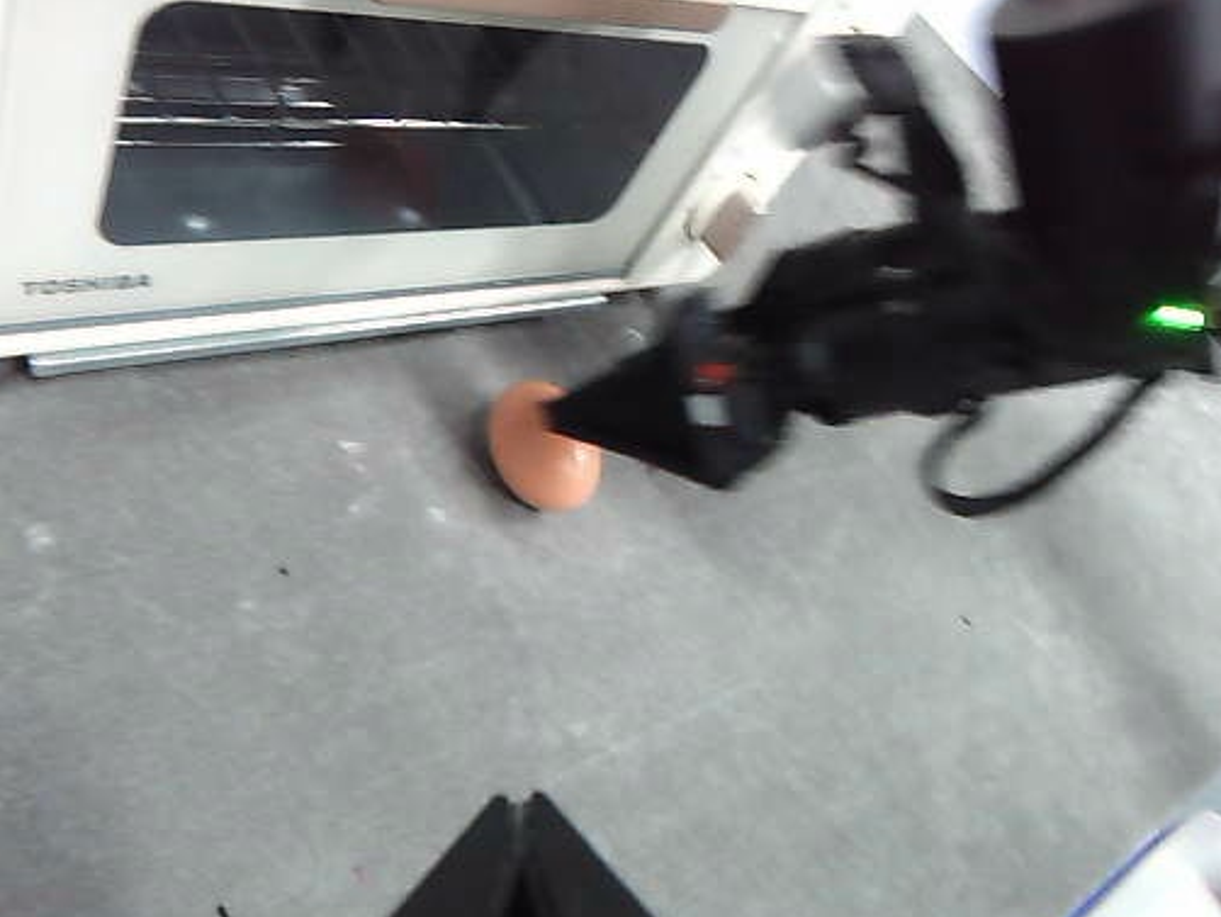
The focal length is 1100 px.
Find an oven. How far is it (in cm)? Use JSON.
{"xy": [18, 169], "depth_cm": 30.5}
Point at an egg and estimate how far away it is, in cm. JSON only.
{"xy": [538, 451], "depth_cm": 44.7}
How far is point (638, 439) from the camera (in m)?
0.42
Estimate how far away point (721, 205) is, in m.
0.51
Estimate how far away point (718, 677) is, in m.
0.46
